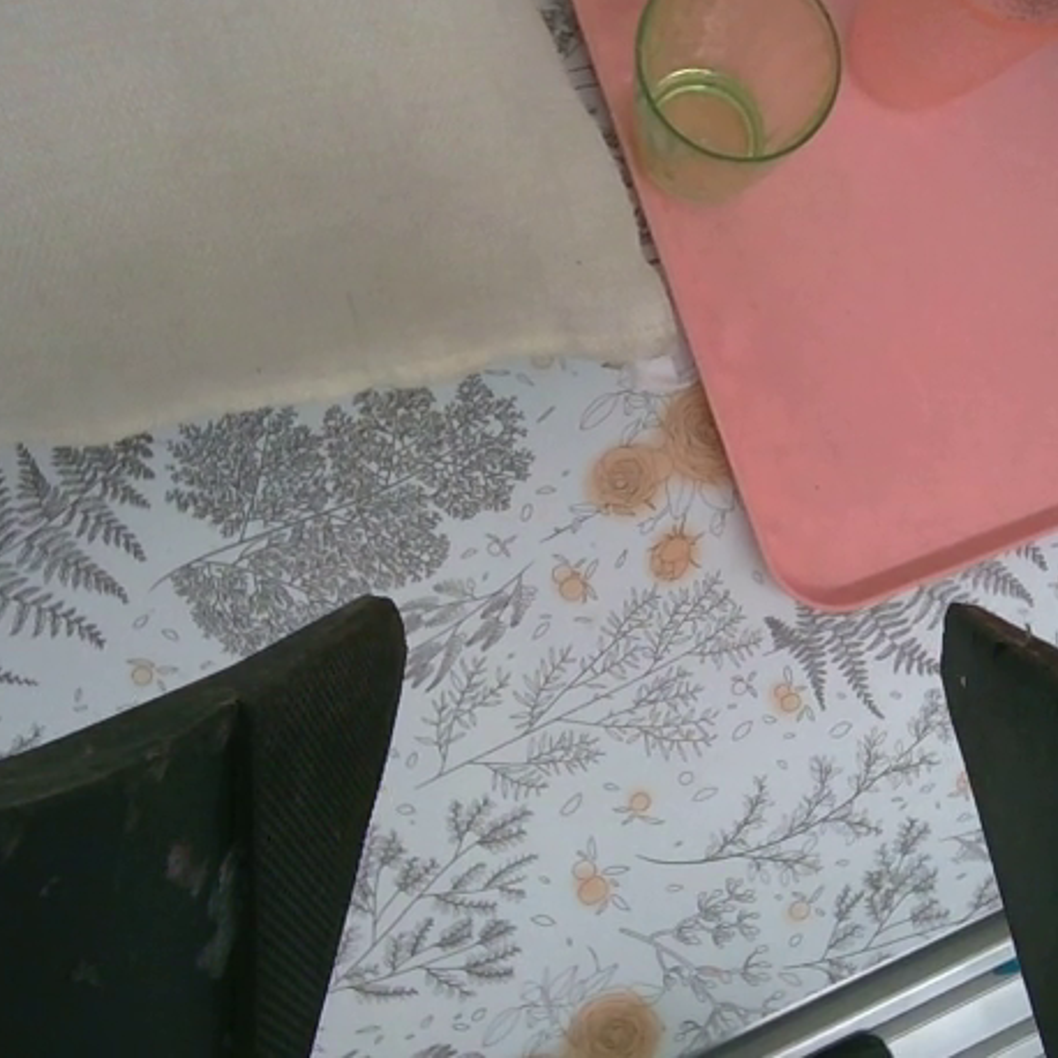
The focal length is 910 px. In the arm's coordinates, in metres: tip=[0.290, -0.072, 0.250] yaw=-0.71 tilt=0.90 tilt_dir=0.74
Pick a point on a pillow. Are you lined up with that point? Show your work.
Pillow: pixel (232, 158)
Where the gripper would land if lowered straight down: (589, 562)
Error right in the image ~ -0.104 m
Error up in the image ~ 0.115 m
Image right, in the arm's axes = (cos(yaw), sin(yaw)) = (cos(-0.71), sin(-0.71)) = (0.758, -0.652)
Image up, in the arm's axes = (-sin(yaw), cos(yaw)) = (0.652, 0.758)
Move = error right * image right + error up * image up = -0.104 * (0.758, -0.652) + 0.115 * (0.652, 0.758) = (-0.004, 0.155) m
Goal = tip + move = (0.290, -0.072) + (-0.004, 0.155) = (0.286, 0.083) m
Length of the move = sqrt((-0.004)**2 + 0.155**2) = 0.155 m
Lined up (within 0.02 m)? 0.155 >= 0.02, so no
